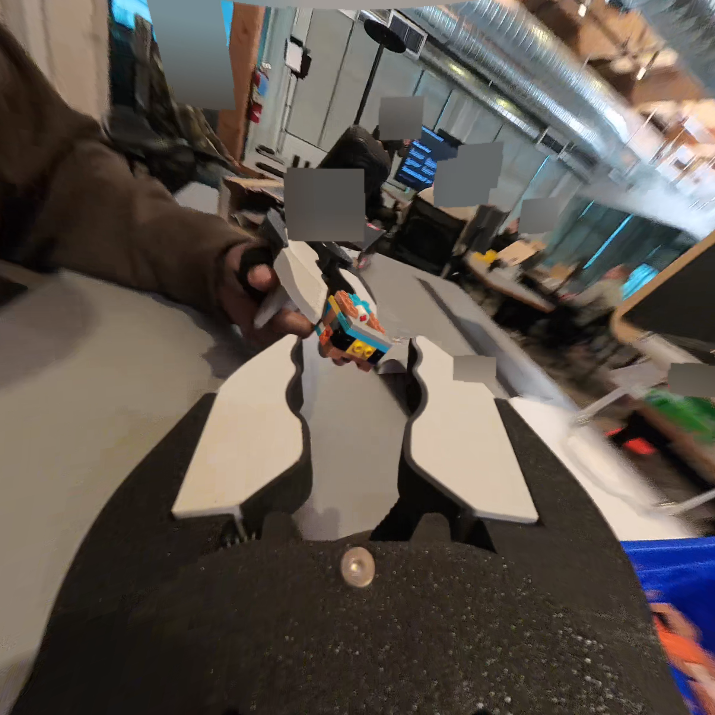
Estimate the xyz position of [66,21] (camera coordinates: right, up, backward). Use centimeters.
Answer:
(-222.5, 257.6, -229.6)

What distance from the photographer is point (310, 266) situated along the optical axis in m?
0.186

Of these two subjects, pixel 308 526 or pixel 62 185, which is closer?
pixel 308 526

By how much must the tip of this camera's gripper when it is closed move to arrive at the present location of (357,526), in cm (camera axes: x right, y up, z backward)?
(0.1, -12.6, -6.4)

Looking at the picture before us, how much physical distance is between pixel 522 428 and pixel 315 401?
22.2 cm

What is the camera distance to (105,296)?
0.280 metres

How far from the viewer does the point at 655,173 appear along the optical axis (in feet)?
15.343

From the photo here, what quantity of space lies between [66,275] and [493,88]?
6.643m

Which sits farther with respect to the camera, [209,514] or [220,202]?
[220,202]

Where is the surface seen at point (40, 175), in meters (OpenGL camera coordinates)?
(-0.275, 0.158, -0.261)

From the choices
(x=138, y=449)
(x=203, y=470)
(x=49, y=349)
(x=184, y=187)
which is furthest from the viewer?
(x=184, y=187)

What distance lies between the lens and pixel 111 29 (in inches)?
112.93

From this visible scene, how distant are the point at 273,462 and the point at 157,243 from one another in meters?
0.302

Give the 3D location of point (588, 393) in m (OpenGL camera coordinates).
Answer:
(2.647, -0.411, -3.431)

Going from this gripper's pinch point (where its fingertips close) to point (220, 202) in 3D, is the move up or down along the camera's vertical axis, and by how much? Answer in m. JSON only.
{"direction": "up", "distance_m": 0.250}

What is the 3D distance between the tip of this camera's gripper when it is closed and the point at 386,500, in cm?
15.2

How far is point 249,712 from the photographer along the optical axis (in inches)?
1.44

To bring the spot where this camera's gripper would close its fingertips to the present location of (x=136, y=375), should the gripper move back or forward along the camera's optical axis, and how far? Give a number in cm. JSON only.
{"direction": "forward", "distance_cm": 8.4}

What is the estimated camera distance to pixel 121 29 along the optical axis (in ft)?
9.603

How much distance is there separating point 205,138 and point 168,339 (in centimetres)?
197.8

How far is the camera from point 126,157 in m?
0.460

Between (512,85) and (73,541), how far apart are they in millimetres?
6220

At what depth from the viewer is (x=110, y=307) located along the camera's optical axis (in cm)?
27.2

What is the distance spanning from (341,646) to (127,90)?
480.0cm

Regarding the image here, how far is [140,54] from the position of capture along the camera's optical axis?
4.157ft

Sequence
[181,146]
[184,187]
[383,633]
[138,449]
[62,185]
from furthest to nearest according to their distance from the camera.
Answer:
[184,187], [181,146], [62,185], [138,449], [383,633]
